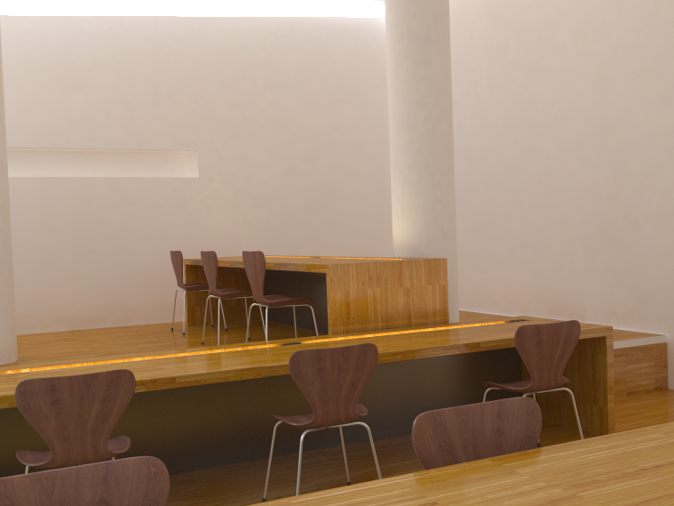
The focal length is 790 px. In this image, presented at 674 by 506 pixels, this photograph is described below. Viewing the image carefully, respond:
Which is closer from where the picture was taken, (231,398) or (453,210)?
(231,398)

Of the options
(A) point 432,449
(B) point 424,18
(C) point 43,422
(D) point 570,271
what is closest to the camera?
(A) point 432,449

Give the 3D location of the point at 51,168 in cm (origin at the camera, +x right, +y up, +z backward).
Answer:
(-261, 77, -736)

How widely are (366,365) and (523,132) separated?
4.06 metres

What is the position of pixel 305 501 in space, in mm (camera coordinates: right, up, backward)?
(-64, -495, -1572)

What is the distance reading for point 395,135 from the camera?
5.15 meters

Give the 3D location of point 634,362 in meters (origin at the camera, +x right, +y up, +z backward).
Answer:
(2.00, -0.74, -5.21)

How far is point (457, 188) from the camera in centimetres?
762

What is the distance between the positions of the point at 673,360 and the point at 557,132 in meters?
2.04

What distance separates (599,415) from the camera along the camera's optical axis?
4169 millimetres

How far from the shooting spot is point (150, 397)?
383 centimetres

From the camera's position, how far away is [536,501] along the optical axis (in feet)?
4.92

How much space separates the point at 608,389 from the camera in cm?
411

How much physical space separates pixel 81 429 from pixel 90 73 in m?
5.25

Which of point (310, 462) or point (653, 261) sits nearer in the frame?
point (310, 462)

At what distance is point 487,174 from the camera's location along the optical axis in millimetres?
7170

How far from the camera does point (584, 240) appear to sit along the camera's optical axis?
6.05 m

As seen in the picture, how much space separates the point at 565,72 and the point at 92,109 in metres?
4.18

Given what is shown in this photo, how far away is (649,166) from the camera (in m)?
5.43

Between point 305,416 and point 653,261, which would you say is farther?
point 653,261

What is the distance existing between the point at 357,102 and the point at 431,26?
11.2ft

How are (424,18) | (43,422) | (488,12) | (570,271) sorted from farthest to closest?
(488,12) > (570,271) > (424,18) > (43,422)

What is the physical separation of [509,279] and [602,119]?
1.72 metres
